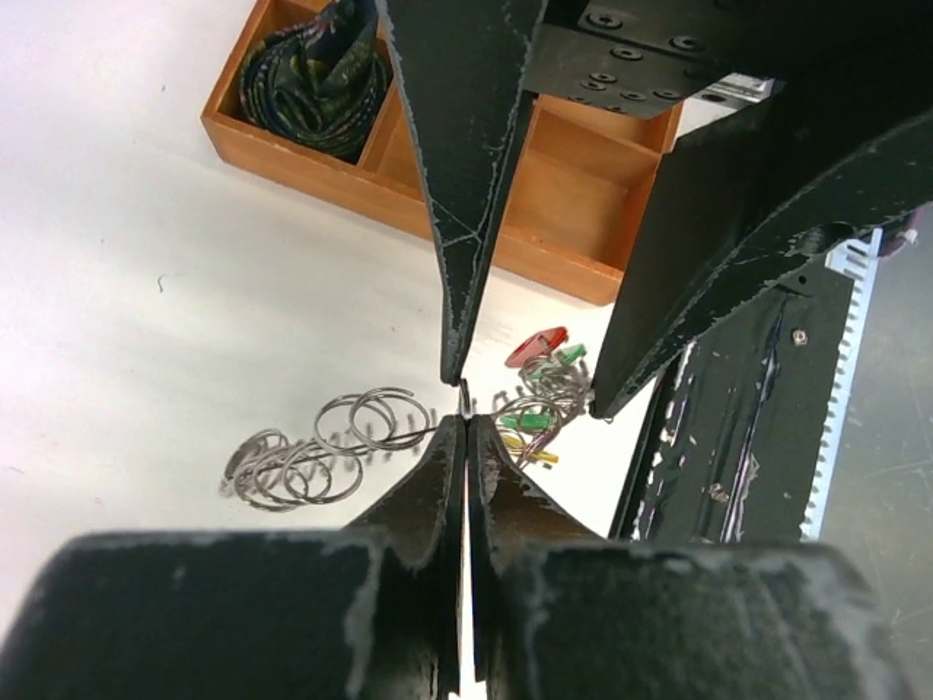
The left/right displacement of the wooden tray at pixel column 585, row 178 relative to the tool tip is 7.9 cm right.
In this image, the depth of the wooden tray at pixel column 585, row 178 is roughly 38.7 cm.
